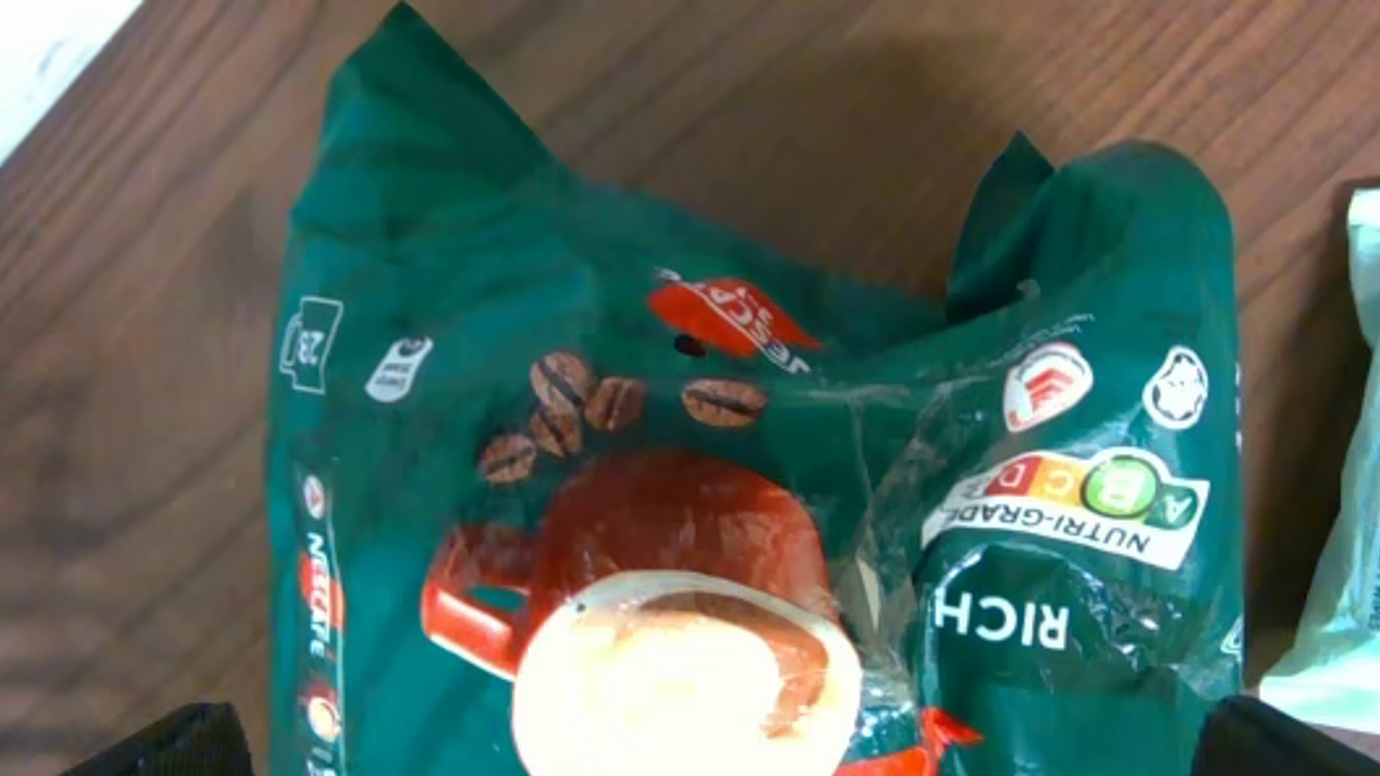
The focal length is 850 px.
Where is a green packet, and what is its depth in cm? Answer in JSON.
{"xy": [756, 536], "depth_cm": 12.2}
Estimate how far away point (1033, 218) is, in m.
0.160
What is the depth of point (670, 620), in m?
0.129
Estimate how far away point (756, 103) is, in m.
0.225
